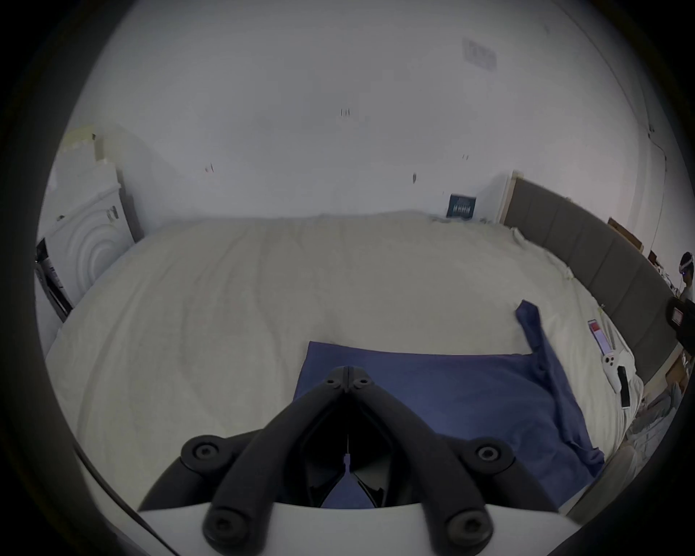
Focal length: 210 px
Prompt: What distance separates the surface at [357, 128] from the camera in metres?
Response: 0.720

Prompt: In terms of depth, which comes first from the camera: the surface at [218, 260] or the surface at [359, 316]?
Response: surface at [359, 316]

Prompt: Work out how far the surface at [363, 220] is from the camera's viewpoint. Give it in metres.
Response: 0.812

Prompt: dist the surface at [357, 128] to the surface at [218, 370] in metres?
Response: 0.940

Prompt: Range to the surface at [248, 289] in metres?
Response: 0.437

Prompt: i need the depth for the surface at [375, 348]
Give it in metres.
Response: 0.334

Prompt: Using depth, how far is the surface at [375, 348] from the surface at [218, 260] in metres?
Response: 0.508

Prompt: what's the real distance the surface at [248, 289] to the surface at [363, 220]
Give it in metres.
Response: 0.543

